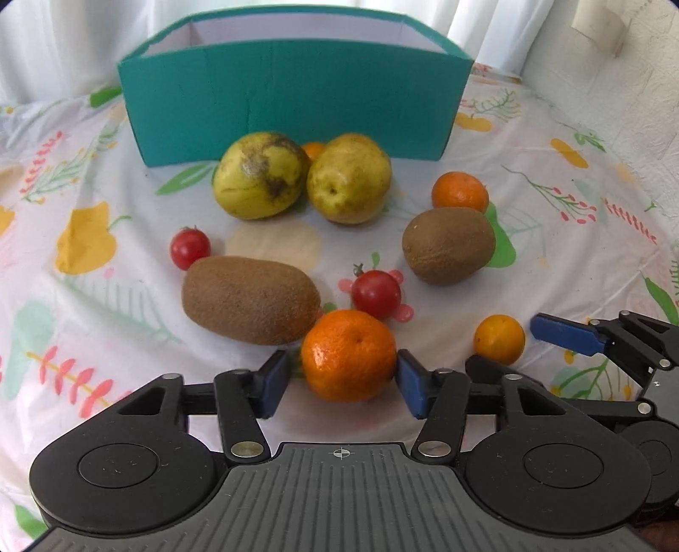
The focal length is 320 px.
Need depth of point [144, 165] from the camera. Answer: The camera is 23.9 cm from point [144, 165].
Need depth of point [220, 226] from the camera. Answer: The camera is 21.1 cm from point [220, 226].
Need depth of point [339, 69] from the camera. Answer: The camera is 19.4 cm from point [339, 69].
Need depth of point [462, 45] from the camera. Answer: The camera is 45.1 cm from point [462, 45].
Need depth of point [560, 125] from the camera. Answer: The camera is 42.4 cm from point [560, 125].
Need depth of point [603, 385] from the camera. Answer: The camera is 17.5 cm from point [603, 385].
